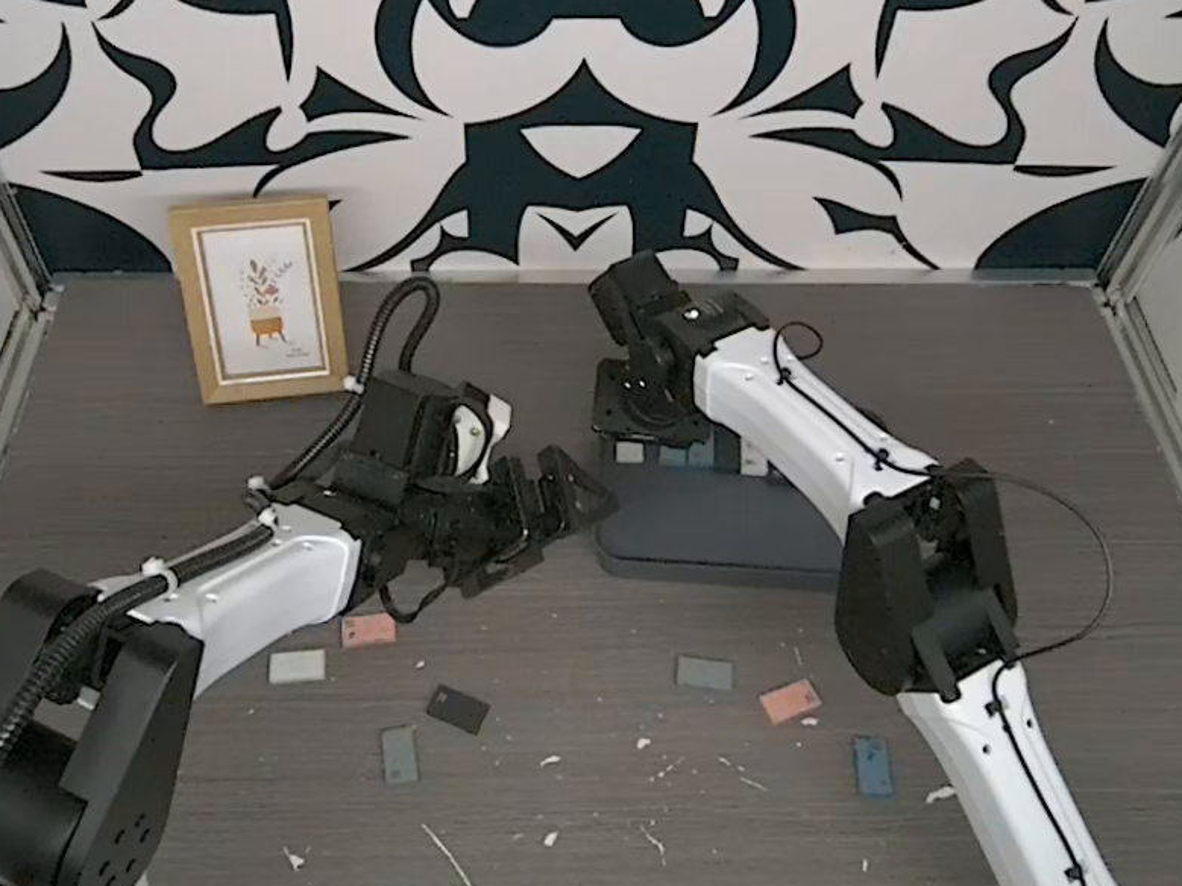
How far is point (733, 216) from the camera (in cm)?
122.3
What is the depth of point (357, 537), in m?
0.672
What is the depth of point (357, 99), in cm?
110.7
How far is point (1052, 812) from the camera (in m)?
0.673
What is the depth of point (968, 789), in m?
0.696
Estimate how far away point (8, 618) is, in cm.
50.1
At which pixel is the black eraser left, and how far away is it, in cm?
(457, 709), 93.0 cm
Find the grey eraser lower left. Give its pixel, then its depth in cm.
(398, 745), 90.1 cm
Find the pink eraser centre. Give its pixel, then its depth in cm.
(797, 698), 92.7 cm
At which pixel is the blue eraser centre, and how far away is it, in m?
(871, 754), 0.895 m
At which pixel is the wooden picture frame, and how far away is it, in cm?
(266, 301), 108.1 cm
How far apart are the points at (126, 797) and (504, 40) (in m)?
0.772
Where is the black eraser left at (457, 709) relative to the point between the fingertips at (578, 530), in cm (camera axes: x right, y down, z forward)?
-9.7, 14.8, 3.1
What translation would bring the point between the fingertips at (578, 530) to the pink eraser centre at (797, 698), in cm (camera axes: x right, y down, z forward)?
17.7, 13.9, 2.8
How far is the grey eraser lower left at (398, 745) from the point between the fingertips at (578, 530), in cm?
22.0
